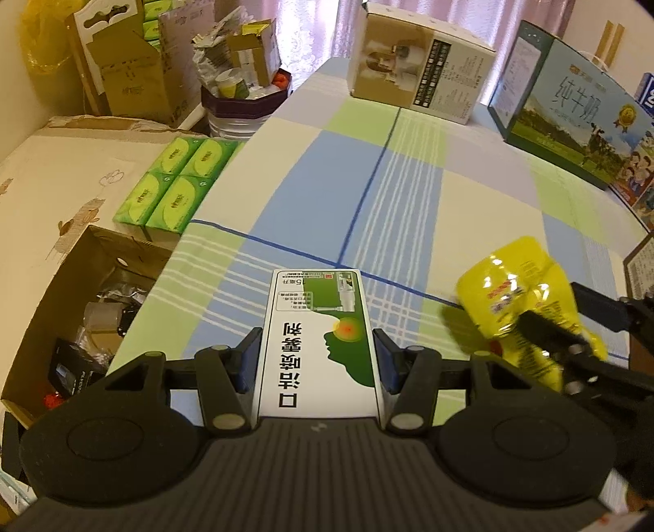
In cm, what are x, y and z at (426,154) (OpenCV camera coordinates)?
(12.8, -12.7, 33.3)

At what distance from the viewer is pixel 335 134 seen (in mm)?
331

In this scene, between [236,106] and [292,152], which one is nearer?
[292,152]

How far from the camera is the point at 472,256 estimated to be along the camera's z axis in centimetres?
25.4

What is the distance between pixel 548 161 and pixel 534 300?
39.1cm

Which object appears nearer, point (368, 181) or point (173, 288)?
point (173, 288)

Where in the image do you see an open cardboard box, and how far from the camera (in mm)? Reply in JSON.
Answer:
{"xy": [78, 310], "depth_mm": 401}

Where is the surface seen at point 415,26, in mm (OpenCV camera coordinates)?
(122, -297, 288)

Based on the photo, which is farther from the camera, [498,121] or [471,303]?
[498,121]

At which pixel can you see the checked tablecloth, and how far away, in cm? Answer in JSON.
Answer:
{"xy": [367, 192], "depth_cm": 28.3}

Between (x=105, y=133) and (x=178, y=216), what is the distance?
0.656 meters

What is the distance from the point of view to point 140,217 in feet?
1.519

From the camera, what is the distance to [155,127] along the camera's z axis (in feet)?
2.540

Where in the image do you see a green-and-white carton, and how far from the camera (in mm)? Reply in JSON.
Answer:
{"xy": [319, 339], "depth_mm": 117}

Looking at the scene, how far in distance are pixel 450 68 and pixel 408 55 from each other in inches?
2.38

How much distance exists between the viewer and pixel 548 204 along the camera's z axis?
32.3 centimetres

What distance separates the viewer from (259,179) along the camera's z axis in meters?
0.277

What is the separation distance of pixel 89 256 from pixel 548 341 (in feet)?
1.966

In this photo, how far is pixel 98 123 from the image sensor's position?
0.772 meters

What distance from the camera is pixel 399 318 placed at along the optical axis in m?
0.214
